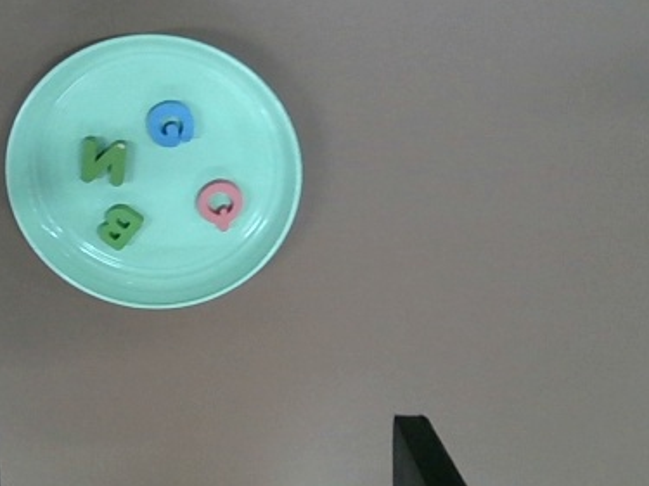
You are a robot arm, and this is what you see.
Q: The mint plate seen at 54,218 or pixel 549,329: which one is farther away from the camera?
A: Pixel 549,329.
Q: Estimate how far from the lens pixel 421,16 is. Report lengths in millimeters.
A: 447 mm.
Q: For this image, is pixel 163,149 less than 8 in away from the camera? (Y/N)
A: N.
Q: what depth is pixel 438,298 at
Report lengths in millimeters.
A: 550 mm.
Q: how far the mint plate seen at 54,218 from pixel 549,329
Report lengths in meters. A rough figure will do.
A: 0.40 m.
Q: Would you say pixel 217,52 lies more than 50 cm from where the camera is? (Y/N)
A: N.
